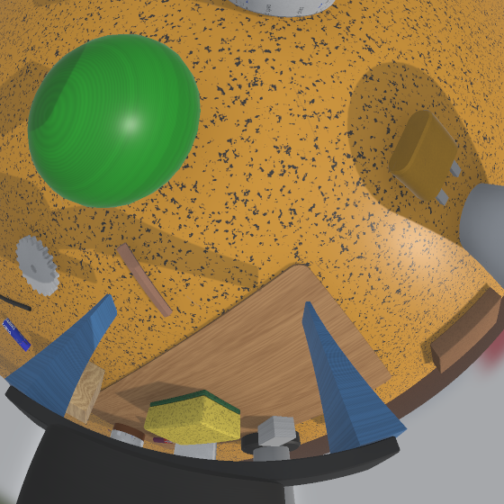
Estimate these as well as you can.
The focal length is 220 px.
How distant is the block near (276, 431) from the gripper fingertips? Around 0.197 m
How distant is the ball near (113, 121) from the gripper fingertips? Around 0.097 m
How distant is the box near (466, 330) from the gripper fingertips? Around 0.265 m
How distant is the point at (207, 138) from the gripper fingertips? Around 0.088 m
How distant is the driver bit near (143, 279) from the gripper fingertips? Around 0.042 m
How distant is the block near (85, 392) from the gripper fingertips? Around 0.174 m
